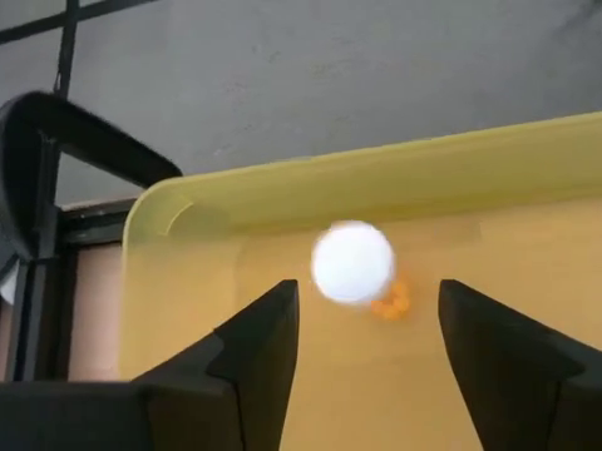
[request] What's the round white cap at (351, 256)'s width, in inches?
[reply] About 1.0 in
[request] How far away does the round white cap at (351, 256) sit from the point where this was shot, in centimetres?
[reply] About 12.3 cm
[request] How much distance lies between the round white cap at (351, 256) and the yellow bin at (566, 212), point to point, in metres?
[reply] About 0.102 m
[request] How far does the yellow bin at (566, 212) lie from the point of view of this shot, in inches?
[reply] About 6.6 in
